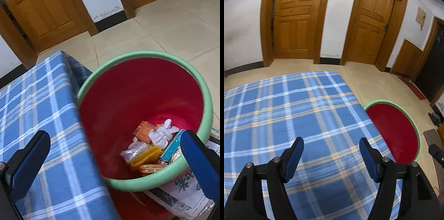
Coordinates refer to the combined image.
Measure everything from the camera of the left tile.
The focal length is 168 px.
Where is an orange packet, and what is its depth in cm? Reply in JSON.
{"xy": [144, 130], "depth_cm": 42.9}
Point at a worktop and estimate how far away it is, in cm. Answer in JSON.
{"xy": [27, 114], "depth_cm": 30.5}
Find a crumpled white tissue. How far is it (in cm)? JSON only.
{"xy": [161, 133], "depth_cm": 39.9}
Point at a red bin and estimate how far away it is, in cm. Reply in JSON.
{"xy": [141, 92], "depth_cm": 39.4}
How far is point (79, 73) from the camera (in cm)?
50.5
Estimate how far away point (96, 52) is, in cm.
150.8
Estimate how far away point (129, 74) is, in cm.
35.3
